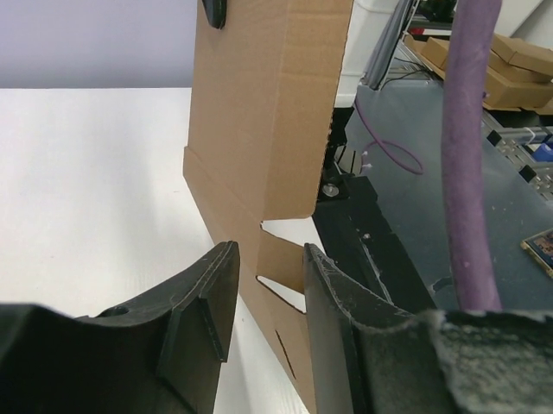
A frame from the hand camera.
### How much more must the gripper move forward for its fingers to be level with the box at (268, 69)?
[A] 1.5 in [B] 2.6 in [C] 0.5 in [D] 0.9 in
B

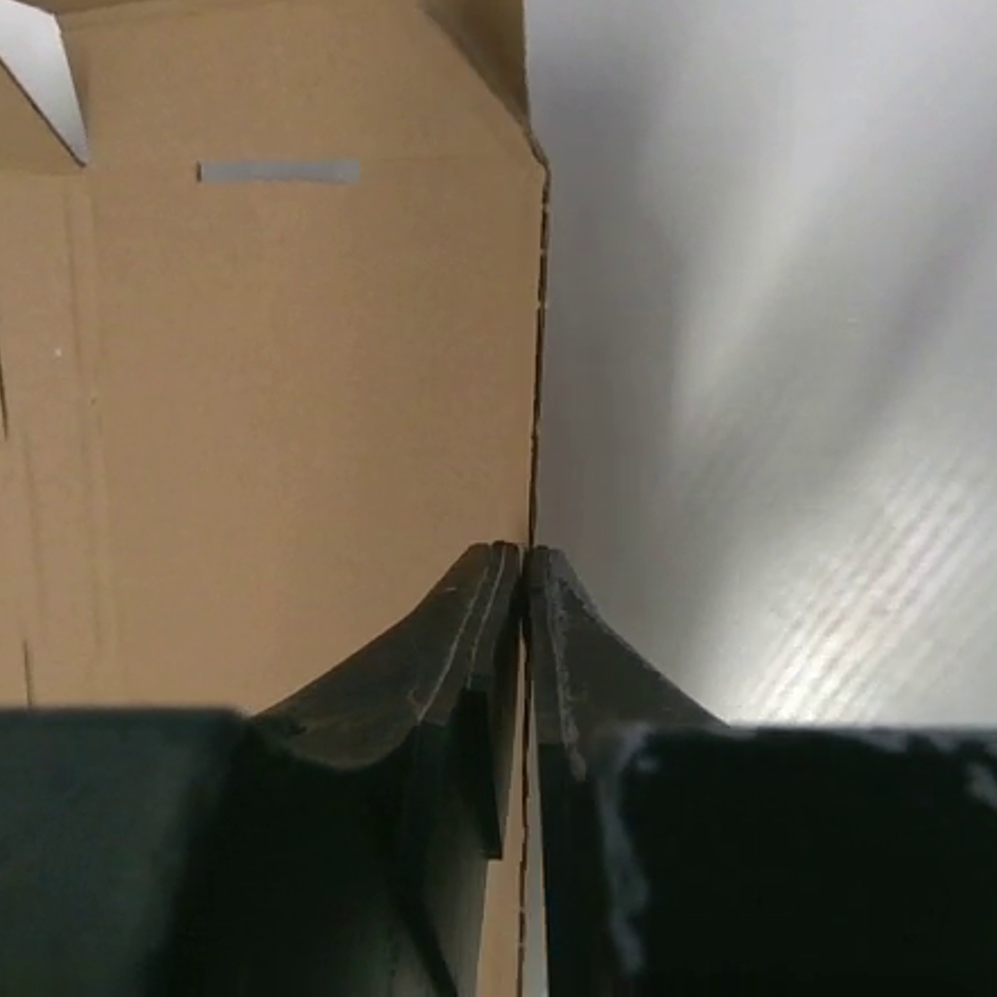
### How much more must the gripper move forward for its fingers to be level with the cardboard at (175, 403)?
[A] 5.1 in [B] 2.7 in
B

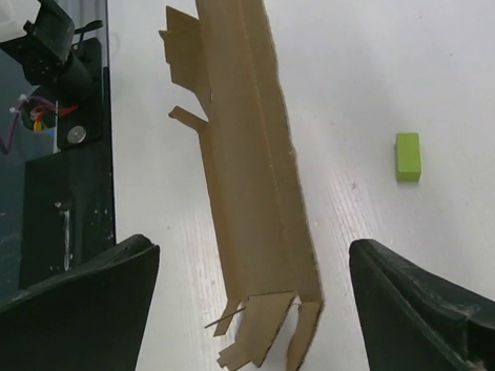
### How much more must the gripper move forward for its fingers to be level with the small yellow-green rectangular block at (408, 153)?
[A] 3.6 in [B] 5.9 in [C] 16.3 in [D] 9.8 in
D

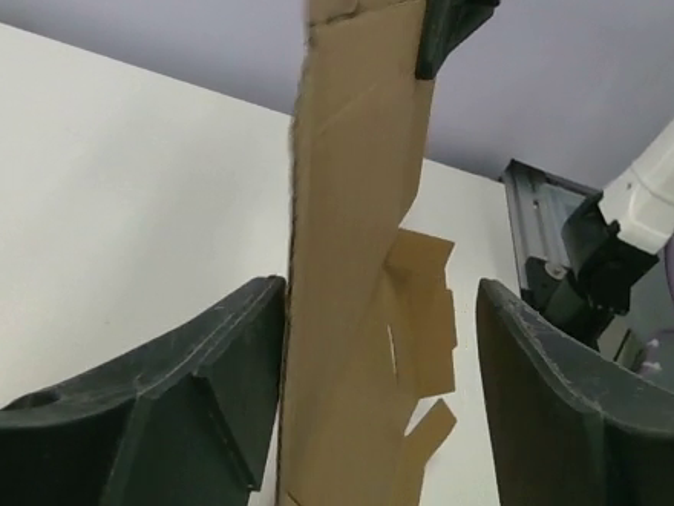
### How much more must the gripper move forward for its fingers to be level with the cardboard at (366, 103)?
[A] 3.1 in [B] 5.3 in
A

